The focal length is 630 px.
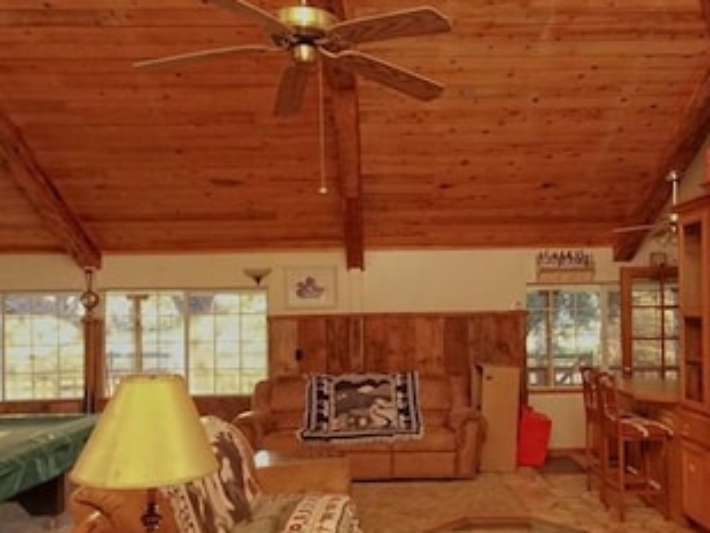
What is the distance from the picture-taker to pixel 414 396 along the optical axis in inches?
241

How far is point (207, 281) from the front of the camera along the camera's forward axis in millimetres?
7098

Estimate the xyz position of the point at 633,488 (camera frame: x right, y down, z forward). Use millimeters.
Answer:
(2115, 1682, 4473)

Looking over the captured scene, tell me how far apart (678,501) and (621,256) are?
3018mm

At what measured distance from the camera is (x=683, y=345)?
4.07 metres

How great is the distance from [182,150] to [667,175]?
4.29 m

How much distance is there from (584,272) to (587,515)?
289 centimetres

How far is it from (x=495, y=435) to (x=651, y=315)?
6.03 feet

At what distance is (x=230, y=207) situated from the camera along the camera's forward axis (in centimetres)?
644

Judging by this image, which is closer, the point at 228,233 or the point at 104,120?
the point at 104,120

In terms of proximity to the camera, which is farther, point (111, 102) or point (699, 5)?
point (111, 102)

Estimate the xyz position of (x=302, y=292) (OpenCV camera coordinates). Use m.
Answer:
(-0.52, 0.30, 6.87)

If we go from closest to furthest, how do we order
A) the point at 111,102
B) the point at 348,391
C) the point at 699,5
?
the point at 699,5 < the point at 111,102 < the point at 348,391

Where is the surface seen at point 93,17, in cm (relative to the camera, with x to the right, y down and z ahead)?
(-169, -164, 456)

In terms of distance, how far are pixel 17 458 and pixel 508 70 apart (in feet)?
13.4

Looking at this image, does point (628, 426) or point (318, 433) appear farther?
point (318, 433)

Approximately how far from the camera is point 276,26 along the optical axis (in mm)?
2589

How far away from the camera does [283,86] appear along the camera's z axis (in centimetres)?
326

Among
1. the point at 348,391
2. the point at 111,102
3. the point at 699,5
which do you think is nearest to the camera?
the point at 699,5

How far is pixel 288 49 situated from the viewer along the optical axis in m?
2.78

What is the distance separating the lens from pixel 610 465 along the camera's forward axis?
5034mm

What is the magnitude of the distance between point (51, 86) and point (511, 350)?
4.67 meters

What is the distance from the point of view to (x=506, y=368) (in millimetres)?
5997
